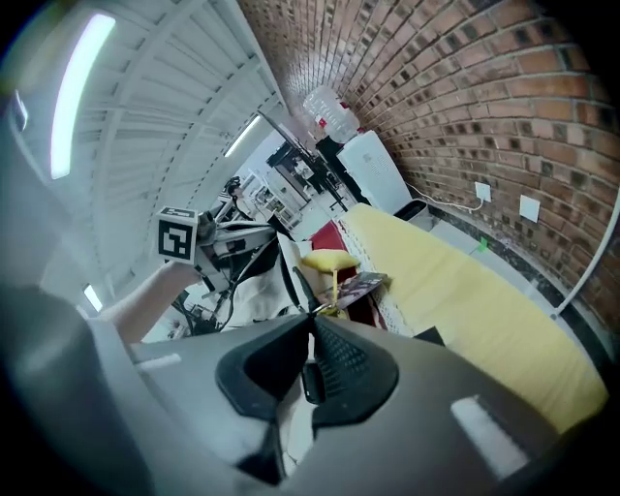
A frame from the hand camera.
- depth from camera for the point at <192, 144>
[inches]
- 71.1 inches.
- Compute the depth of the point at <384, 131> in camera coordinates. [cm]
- 86.4 centimetres.
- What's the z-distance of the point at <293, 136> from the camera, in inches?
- 137.5 inches.
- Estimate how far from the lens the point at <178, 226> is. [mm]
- 160 millimetres.
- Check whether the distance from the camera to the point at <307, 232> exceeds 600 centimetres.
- No.
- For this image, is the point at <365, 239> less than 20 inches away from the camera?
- Yes.
